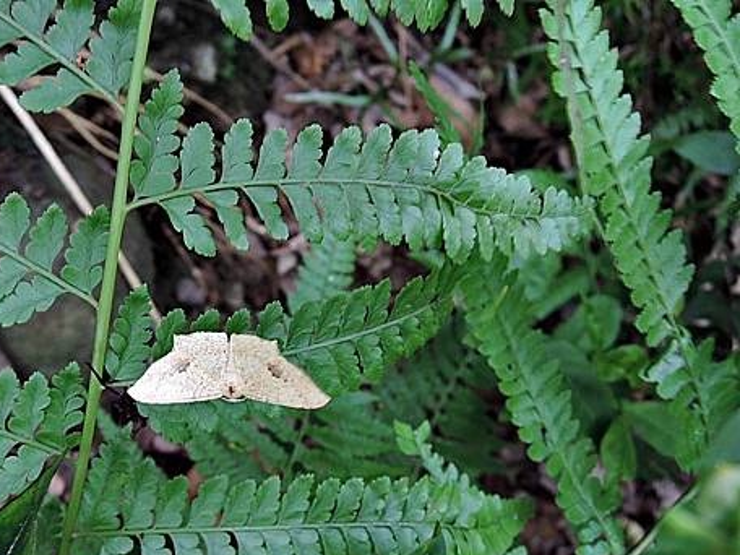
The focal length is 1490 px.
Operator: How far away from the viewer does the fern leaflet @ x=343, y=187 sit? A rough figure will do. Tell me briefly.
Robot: 29 cm from the camera.
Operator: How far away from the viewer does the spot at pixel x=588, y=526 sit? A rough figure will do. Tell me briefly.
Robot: 33 cm, roughly.
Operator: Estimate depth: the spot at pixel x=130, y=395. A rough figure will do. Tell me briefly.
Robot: I'd estimate 29 cm.
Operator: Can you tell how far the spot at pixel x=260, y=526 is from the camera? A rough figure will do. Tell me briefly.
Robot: Roughly 30 cm.
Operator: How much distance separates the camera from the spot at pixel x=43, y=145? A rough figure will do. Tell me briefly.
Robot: 41 cm.
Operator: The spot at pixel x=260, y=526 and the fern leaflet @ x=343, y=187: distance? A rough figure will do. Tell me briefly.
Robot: Best guess: 7 cm.
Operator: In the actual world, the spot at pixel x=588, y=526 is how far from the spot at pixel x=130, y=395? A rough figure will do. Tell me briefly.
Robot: The distance is about 11 cm.
